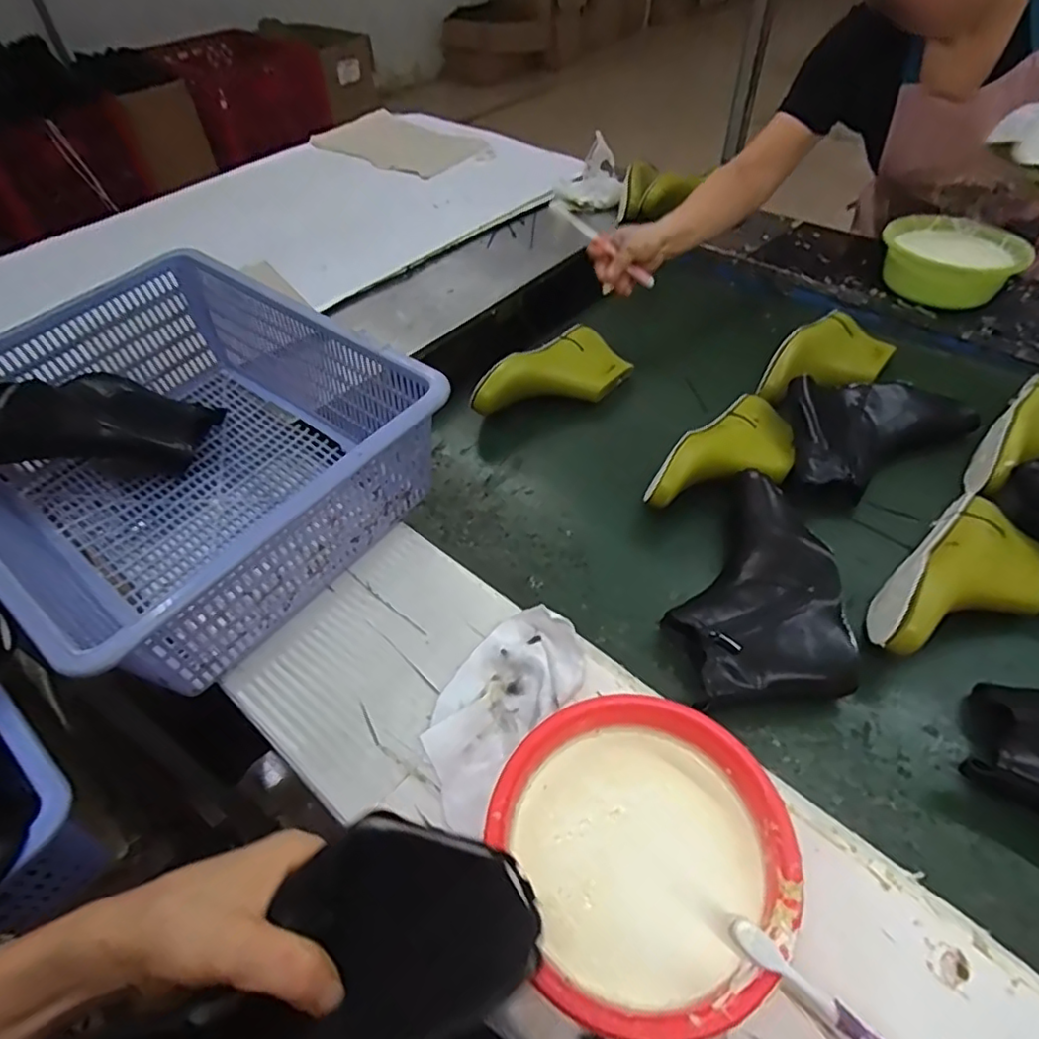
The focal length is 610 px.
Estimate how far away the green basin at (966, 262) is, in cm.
93.7
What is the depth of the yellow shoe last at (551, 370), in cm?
81.7
